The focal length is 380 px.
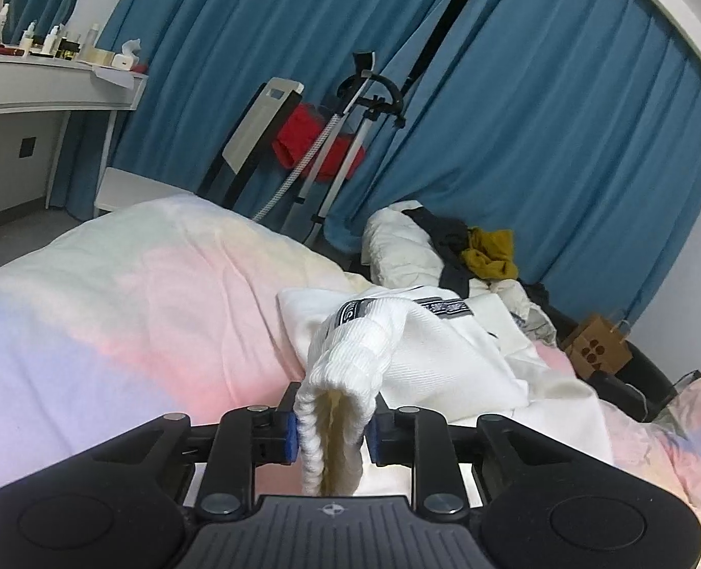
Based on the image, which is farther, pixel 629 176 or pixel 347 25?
pixel 629 176

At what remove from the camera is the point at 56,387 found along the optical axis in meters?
0.198

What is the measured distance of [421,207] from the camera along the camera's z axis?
1.572 metres

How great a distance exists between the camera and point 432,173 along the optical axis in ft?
5.148

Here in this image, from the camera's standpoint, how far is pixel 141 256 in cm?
38.9

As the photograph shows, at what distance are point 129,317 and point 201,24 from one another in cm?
160.3

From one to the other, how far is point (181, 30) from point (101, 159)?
69.6 cm

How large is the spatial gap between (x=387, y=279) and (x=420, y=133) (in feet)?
2.440

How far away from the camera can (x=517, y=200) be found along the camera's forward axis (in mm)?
1620

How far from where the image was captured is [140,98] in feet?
4.566

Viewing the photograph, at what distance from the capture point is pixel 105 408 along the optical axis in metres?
0.212

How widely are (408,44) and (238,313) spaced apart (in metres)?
1.483

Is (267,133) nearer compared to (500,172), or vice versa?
(267,133)

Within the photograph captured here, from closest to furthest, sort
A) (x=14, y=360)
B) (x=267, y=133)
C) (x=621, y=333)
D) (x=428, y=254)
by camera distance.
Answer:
1. (x=14, y=360)
2. (x=267, y=133)
3. (x=428, y=254)
4. (x=621, y=333)

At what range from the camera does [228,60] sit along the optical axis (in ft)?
4.519

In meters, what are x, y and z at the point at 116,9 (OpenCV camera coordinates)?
(-1.070, -1.321, 1.179)

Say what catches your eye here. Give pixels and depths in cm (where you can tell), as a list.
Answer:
- white garment (432, 348)
- bed (125, 303): 31.3 cm
- garment steamer (348, 159): 134.1 cm

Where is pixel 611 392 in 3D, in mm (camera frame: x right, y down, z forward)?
(974, 382, 1124)
